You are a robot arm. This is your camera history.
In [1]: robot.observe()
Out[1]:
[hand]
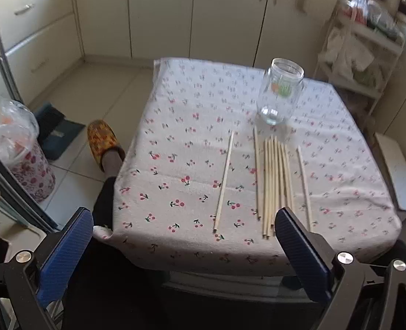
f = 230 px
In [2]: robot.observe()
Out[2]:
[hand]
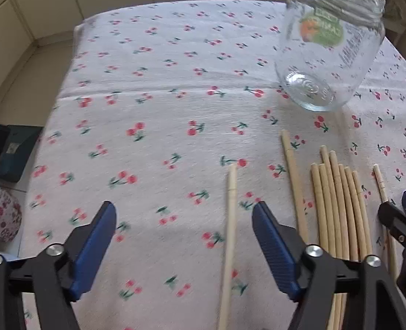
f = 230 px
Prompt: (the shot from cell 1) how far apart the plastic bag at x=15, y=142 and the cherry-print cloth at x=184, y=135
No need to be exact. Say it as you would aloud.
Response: Twenty-two inches.

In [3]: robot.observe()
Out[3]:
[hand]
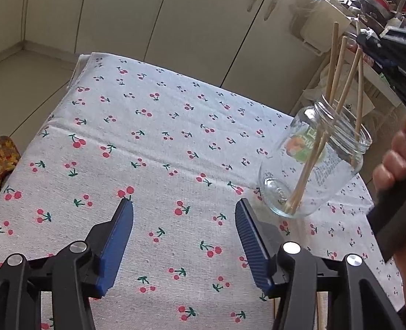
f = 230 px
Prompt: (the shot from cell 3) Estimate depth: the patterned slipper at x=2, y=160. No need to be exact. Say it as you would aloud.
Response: Sixteen inches.

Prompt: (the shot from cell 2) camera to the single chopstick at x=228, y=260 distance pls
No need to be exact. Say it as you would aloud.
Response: Five inches.

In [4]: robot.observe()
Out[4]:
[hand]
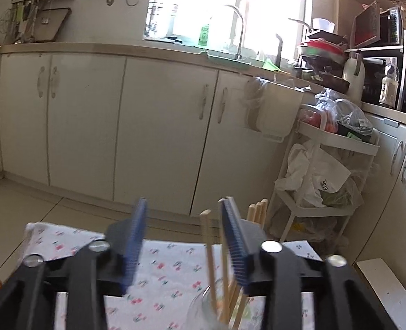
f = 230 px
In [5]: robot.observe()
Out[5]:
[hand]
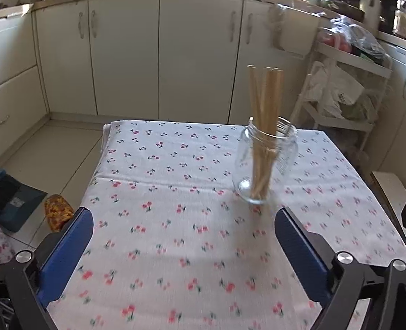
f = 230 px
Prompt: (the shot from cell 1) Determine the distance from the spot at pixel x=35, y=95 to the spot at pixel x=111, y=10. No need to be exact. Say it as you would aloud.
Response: Twenty-five inches.

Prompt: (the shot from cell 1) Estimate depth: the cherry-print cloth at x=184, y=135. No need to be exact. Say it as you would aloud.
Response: Eighteen inches.

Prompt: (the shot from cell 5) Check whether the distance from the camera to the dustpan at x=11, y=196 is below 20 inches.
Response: No.

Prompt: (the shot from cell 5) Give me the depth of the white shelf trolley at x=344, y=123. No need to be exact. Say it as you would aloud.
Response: Thirty-three inches.

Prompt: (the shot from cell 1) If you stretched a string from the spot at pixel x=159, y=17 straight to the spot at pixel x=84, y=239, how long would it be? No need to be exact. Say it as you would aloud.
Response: Forty-nine inches.

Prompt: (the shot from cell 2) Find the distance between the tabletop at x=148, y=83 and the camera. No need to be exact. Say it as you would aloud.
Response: Eight inches.

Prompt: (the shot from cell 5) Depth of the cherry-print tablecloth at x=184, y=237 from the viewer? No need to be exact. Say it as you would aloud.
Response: Eleven inches.

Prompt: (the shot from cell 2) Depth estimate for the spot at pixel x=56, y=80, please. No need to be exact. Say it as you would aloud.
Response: Thirty-two inches.

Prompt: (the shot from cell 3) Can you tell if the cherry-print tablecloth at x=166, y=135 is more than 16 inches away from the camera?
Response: No.

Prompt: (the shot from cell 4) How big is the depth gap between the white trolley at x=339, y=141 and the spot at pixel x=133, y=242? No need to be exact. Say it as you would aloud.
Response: Twenty-three inches.

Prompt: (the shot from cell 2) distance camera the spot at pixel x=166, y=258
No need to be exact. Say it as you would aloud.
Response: Five inches.

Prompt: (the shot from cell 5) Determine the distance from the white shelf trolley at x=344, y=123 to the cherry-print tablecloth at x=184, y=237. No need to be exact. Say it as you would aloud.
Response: Thirty-five inches.

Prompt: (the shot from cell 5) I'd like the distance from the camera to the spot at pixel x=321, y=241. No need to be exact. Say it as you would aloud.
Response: Three inches.

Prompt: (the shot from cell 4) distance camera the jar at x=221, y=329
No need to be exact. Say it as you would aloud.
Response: Five inches.

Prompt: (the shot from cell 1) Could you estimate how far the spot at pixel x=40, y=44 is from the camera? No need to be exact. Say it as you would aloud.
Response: Thirty-two inches.

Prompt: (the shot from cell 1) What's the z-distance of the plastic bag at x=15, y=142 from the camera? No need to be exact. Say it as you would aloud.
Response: Twenty-one inches.

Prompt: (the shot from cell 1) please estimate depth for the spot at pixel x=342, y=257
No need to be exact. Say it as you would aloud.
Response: Three inches.

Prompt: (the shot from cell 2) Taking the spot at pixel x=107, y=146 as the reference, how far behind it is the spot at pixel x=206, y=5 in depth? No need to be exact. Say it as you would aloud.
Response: Four inches.

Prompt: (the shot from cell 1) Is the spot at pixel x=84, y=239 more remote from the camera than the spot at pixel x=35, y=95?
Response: No.

